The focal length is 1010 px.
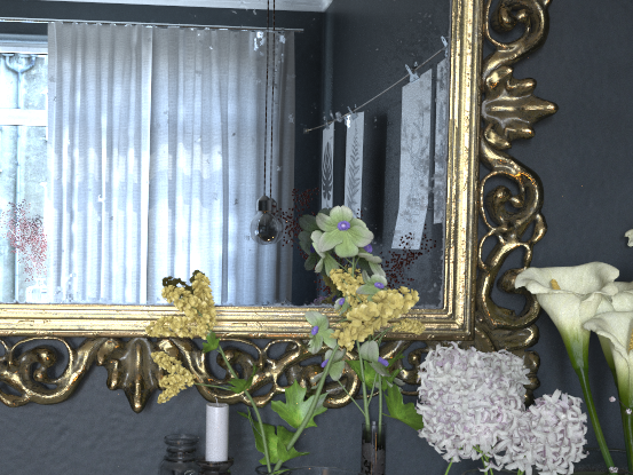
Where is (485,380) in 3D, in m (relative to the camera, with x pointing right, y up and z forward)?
(0.16, -0.13, 0.94)

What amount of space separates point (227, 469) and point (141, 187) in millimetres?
373

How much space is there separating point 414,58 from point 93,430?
2.07 ft

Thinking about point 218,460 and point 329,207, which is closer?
point 218,460

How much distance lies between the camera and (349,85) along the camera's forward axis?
1.31 metres

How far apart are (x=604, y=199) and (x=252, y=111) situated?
0.49m

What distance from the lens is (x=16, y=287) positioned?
1.25 m

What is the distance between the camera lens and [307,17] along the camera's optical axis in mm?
1300

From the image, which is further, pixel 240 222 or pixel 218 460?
pixel 240 222

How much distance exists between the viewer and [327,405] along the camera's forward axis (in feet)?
4.24

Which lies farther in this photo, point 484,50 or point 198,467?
point 484,50

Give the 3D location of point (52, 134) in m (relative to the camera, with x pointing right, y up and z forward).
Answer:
(-0.33, 0.13, 1.25)

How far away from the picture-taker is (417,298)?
1.19 meters

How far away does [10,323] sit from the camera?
4.04 ft

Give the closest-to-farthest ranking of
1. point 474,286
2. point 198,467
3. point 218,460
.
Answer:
point 218,460 → point 198,467 → point 474,286

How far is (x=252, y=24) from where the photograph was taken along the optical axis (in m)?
1.29

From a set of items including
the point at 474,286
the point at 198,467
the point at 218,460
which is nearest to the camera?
the point at 218,460

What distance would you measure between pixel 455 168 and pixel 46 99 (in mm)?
523

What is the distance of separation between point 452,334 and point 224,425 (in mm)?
345

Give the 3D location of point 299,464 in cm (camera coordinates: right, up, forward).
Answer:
(-2, -30, 132)

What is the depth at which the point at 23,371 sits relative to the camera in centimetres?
123

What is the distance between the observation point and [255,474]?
131 cm

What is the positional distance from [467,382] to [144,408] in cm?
52
